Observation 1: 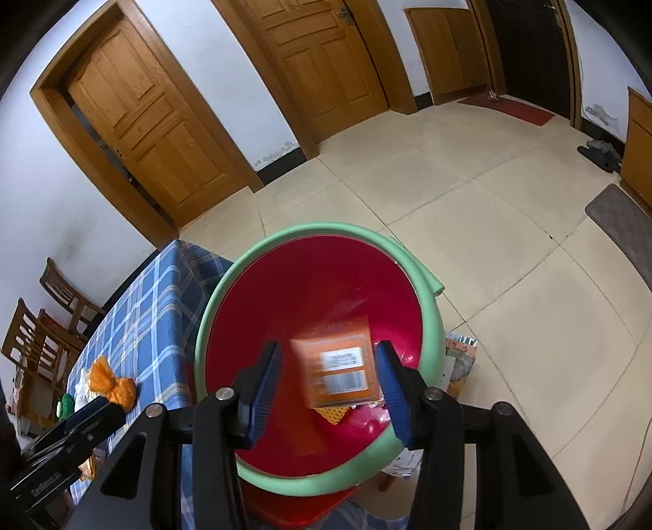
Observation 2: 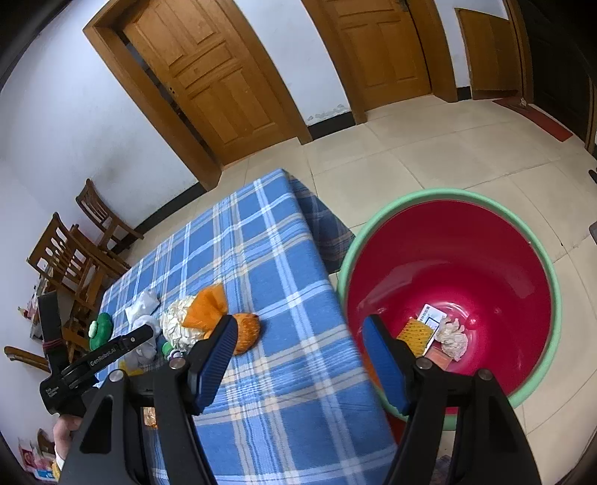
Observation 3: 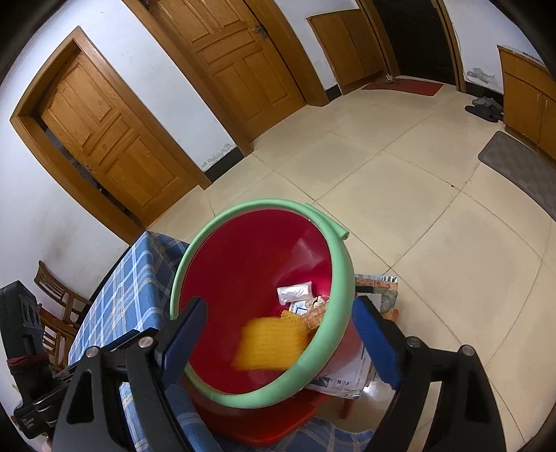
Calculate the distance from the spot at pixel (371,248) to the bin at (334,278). About 64.5 centimeters.
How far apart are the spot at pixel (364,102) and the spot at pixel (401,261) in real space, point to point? About 150.7 centimeters.
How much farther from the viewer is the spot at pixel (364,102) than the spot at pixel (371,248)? About 68.8 centimeters.
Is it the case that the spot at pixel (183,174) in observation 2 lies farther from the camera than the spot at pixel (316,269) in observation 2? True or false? True.
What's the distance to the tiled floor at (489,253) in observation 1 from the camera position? About 70.8 centimeters.
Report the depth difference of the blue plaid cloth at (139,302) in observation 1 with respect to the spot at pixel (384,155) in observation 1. About -97.5 centimeters.
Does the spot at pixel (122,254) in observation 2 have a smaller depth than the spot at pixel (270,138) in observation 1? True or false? False.
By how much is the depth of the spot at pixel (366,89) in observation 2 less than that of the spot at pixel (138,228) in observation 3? 39.3 centimeters.
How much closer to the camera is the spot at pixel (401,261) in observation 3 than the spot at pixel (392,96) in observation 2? 80.6 centimeters.
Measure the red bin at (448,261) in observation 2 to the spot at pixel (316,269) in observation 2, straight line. About 22.6 centimeters.
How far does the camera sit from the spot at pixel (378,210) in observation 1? About 104.2 centimeters.
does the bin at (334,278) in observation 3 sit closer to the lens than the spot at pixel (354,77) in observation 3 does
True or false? True.
